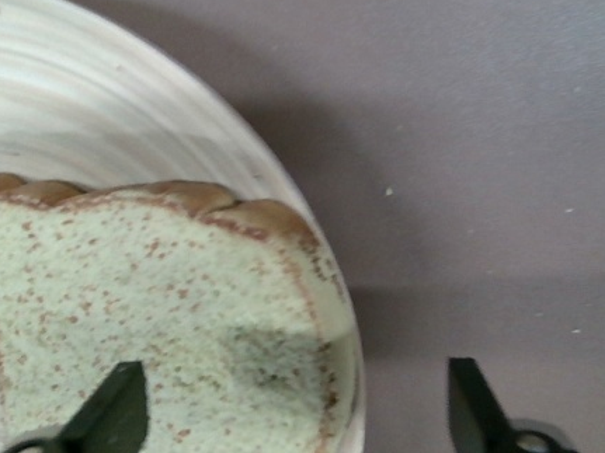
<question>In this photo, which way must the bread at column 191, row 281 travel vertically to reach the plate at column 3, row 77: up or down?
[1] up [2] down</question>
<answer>1</answer>
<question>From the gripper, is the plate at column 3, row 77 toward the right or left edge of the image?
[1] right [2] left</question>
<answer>2</answer>
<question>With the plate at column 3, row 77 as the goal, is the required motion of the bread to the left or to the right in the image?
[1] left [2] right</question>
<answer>1</answer>
